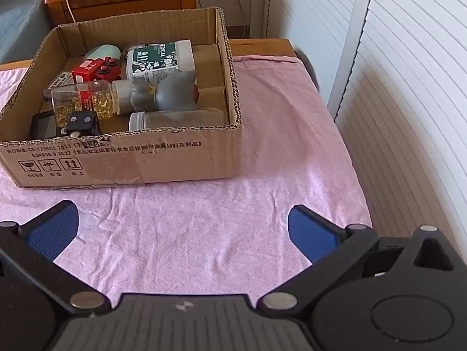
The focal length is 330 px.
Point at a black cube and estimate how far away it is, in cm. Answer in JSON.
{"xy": [84, 123], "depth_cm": 31.5}
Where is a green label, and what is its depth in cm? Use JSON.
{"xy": [158, 59], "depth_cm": 38.6}
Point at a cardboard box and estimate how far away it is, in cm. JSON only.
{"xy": [125, 165], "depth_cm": 30.4}
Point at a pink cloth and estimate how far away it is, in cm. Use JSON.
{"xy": [204, 224], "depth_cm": 29.9}
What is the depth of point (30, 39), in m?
0.851
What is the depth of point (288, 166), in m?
0.335
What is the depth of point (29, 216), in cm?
31.2
